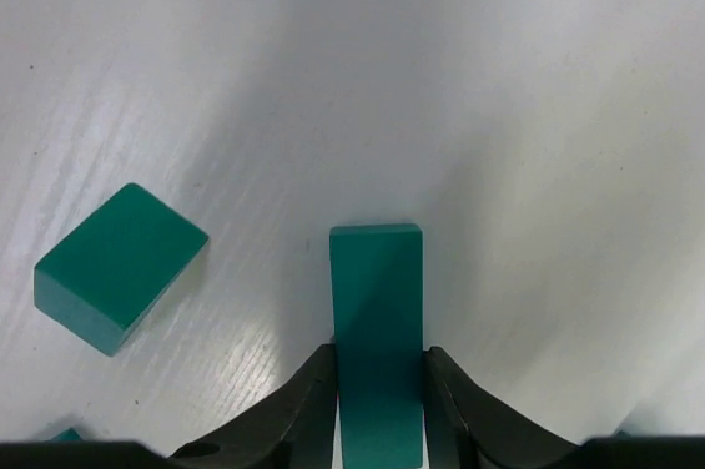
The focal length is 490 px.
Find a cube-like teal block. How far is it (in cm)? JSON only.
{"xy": [120, 265], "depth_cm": 12.3}
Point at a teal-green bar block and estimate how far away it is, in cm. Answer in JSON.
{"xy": [377, 293], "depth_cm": 13.6}
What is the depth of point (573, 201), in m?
0.145
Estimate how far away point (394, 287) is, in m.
0.136
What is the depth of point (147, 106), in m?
0.126
